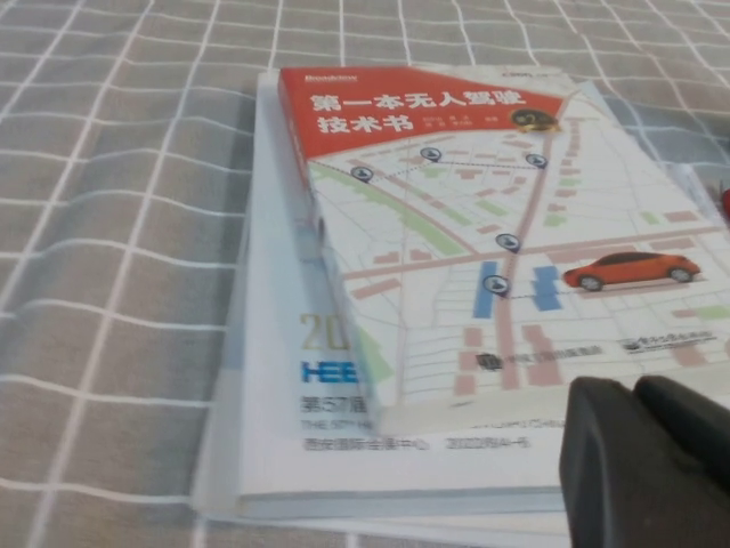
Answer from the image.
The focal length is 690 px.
What's the camera's distance to the spot at pixel (519, 171)? 34.7 cm
What's the camera's distance to the map-cover book at (456, 228)? 31.0 cm
What's the camera's distance to the spot at pixel (545, 331)? 26.9 cm
What's the camera's distance to the spot at pixel (434, 121)? 37.4 cm
